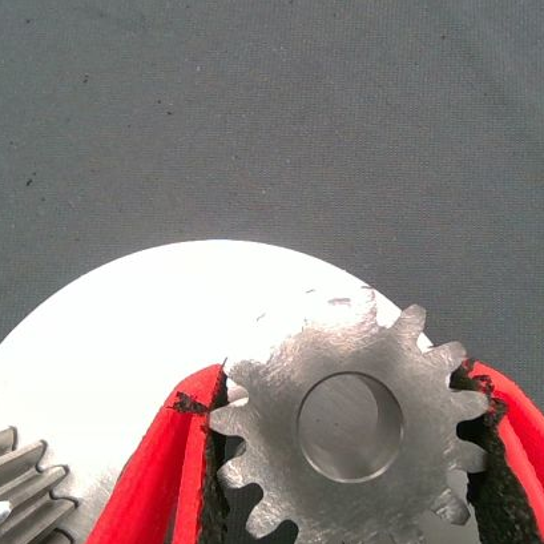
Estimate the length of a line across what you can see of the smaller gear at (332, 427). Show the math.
Real size ≈ 3.5 cm
Edge pixels: (211, 422), (454, 433)
Size in the image = √((454 − 211)² + (433 − 422)²) = 243 px
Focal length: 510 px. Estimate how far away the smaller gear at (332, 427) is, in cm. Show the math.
Distance from the camera = focal length × real size ÷ size in the image = 510 × 3.5 ÷ 243 = 7.3 cm
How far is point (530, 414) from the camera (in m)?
0.074
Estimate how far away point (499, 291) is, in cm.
13.9
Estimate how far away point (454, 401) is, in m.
0.074
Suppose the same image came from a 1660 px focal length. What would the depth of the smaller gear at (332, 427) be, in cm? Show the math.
Distance from the camera = focal length × real size ÷ size in the image = 1660 × 3.5 ÷ 243 = 23.9 cm
